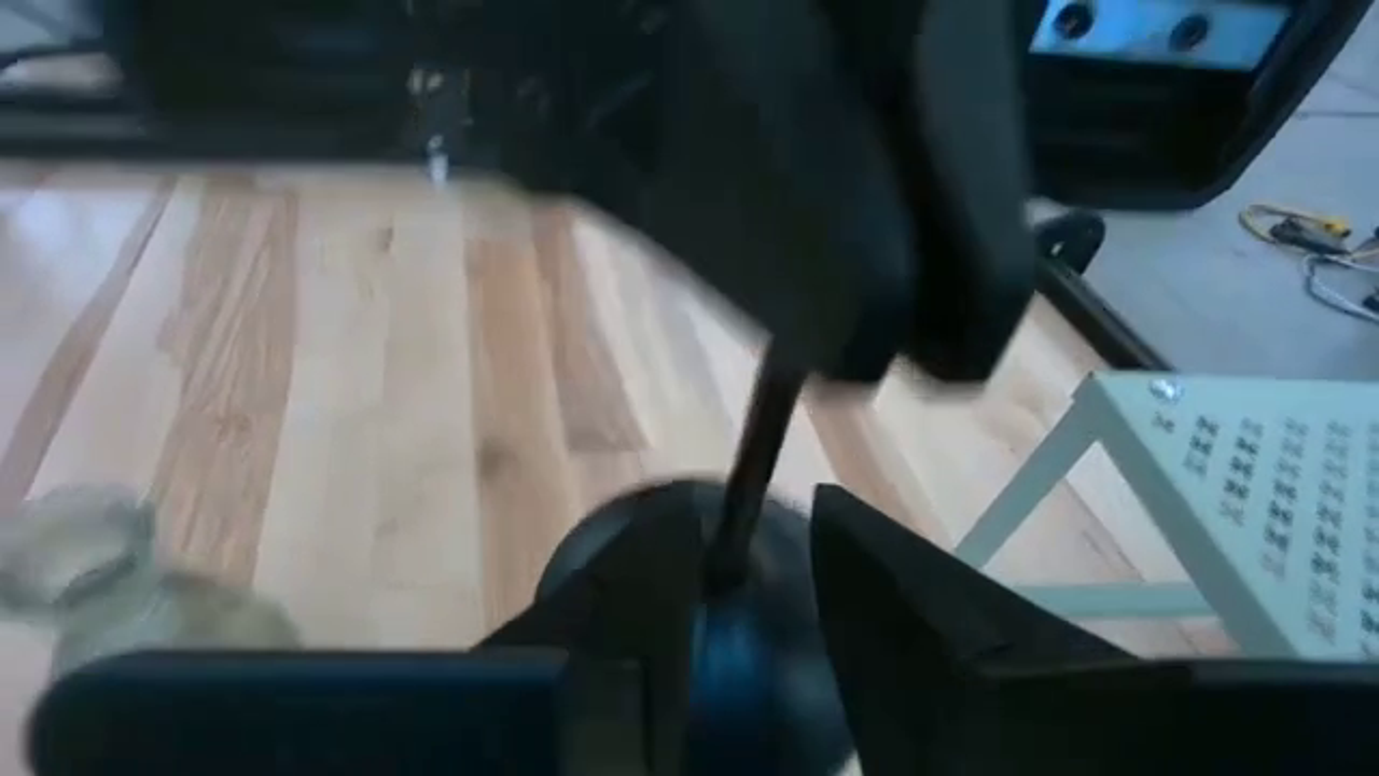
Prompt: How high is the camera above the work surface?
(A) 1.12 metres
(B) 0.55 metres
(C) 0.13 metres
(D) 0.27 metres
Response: (D) 0.27 metres

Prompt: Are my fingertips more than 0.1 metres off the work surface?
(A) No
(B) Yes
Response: (B) Yes

